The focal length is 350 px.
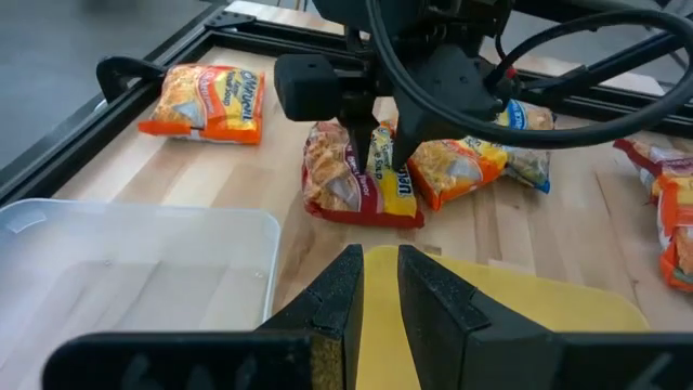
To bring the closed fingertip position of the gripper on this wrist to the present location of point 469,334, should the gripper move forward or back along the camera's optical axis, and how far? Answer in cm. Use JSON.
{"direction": "back", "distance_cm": 5.2}

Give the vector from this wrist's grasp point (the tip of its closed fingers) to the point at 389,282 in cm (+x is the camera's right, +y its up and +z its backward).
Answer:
(2.3, -5.1, -18.3)

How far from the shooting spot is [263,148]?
1.274 feet

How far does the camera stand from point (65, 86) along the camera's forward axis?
187.3cm

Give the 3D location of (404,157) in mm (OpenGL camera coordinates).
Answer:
(51, 38, -327)

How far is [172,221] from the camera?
0.258 m

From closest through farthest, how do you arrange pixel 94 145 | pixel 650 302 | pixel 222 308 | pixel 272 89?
pixel 222 308
pixel 650 302
pixel 94 145
pixel 272 89

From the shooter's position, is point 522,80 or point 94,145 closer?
point 94,145

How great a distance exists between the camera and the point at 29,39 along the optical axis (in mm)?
2134

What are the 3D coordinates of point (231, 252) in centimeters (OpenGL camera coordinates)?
(-9.9, -4.6, -29.4)

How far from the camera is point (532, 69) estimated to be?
0.563 metres

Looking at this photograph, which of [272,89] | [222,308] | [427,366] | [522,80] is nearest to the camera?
[427,366]

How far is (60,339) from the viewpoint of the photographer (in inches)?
9.43

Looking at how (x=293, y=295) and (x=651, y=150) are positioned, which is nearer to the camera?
(x=293, y=295)

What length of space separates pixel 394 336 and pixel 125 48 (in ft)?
8.631

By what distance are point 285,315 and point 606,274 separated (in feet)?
1.183

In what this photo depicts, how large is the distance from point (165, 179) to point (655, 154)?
1.698 ft

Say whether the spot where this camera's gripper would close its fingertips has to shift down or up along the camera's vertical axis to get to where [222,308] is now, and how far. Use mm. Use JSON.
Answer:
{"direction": "down", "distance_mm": 65}

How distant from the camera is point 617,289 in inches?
12.21

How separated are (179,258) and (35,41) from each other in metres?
2.755

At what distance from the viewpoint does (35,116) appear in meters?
1.689

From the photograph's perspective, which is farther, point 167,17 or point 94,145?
point 167,17

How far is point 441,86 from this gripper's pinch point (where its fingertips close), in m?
0.137

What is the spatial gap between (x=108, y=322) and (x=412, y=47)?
287 millimetres

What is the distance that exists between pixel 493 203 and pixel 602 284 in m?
0.119

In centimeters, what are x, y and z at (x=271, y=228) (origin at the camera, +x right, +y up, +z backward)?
(-5.7, -2.2, -25.7)

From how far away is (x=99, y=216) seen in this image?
25.2 cm
